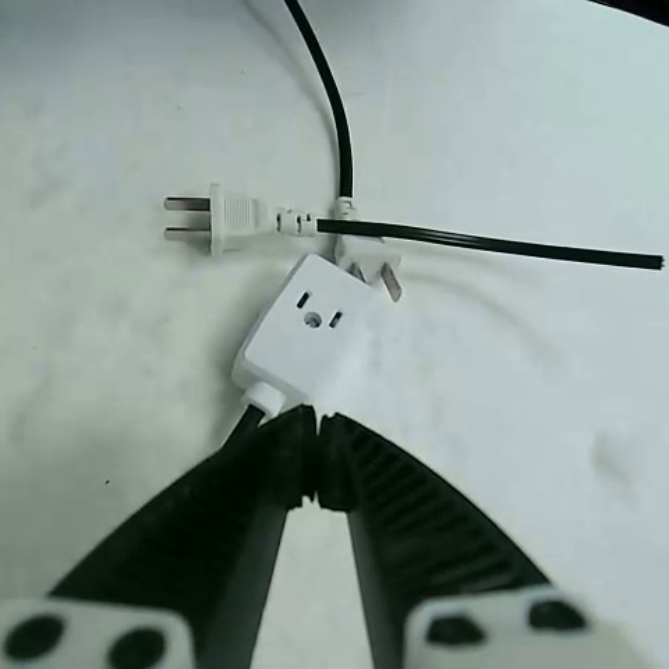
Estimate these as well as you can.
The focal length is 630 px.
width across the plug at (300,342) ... 3.1 centimetres
